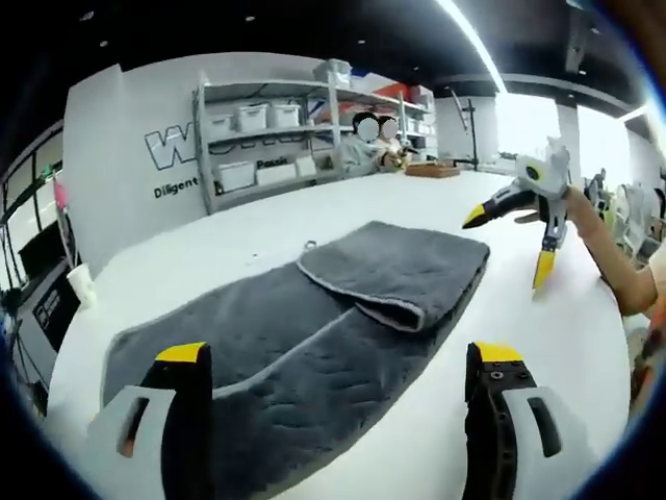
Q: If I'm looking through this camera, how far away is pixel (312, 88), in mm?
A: The depth is 2114 mm.
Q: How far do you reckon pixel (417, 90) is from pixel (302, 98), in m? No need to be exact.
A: My estimate is 3.07 m.
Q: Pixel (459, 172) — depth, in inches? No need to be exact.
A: Estimated at 50 in.
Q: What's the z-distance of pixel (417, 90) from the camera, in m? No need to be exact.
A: 3.81 m.
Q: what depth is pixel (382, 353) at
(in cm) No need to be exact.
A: 15 cm, roughly.
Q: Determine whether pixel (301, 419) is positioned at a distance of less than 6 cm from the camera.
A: no
